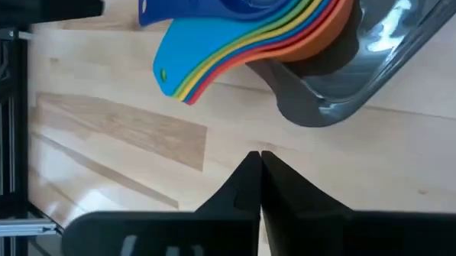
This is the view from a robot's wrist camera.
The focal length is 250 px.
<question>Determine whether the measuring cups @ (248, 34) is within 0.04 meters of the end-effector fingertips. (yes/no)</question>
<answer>no</answer>
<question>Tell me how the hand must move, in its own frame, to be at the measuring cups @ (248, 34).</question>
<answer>left by 0.004 meters, up by 0.052 meters, forward by 0.047 meters</answer>
